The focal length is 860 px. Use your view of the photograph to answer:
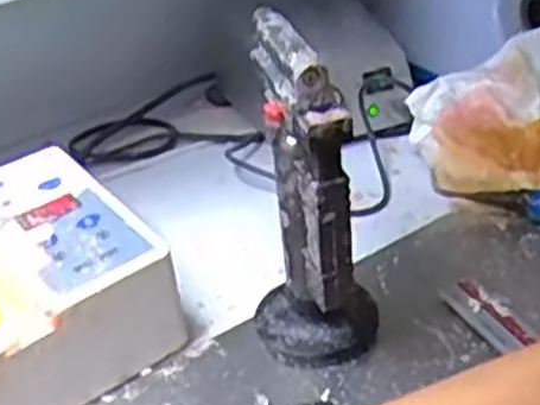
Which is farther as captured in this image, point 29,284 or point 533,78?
point 533,78

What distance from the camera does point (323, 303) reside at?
380mm

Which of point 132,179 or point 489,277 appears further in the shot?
point 132,179

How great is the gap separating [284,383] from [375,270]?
0.318 ft

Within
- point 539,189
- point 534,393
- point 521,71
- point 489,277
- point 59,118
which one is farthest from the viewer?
point 59,118

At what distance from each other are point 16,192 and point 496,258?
25.4 cm

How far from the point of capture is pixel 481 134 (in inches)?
20.14

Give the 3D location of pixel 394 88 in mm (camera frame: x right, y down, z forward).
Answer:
(82, -75, 566)

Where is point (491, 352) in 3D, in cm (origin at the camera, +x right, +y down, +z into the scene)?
(10.4, 7.0, 39.9)

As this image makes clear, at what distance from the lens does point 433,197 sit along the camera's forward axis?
52.0 centimetres

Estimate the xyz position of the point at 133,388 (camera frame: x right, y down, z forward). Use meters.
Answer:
(-0.063, 0.087, 0.403)

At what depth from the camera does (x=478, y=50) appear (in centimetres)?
59.6

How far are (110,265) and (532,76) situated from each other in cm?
30.8

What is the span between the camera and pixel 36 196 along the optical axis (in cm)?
42.8

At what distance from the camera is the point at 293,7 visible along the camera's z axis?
0.60 meters

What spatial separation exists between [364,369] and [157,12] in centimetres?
34.0

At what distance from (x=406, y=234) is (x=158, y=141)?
7.92 inches

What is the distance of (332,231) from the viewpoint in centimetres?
36.2

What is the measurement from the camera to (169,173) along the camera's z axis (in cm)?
56.9

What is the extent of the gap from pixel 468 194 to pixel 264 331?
0.16 m

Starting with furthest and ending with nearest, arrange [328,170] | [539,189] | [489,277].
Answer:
1. [539,189]
2. [489,277]
3. [328,170]

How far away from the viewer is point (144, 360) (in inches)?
16.13

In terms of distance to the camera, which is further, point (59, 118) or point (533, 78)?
point (59, 118)
